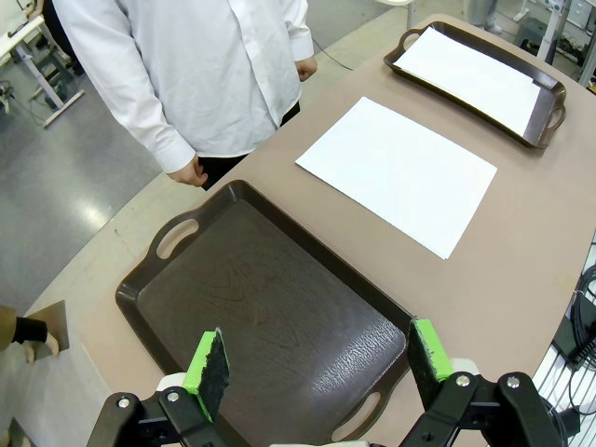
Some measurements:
1. How far does the point at [188, 432] sit from the point at [94, 321] (inches)? No need to be exact.
approx. 21in
2. how far between the point at [114, 243] and the point at [36, 379]
(Unit: inches) No need to be exact.
approx. 33in
3. Distance between the point at [428, 258] and the point at [312, 253] please
(Unit: inches) No need to be exact.
approx. 7in
4. the depth at the point at [94, 321] (inches)? No need to be exact.
approx. 19in
5. What's the depth to the point at [312, 253] (inches)? No need to be exact.
approx. 19in
6. What distance separates the point at [428, 258] from the camera (inches)? No need to be exact.
approx. 19in
7. What is the depth value of the point at [114, 243] (inches)? No need to be exact.
approx. 59in
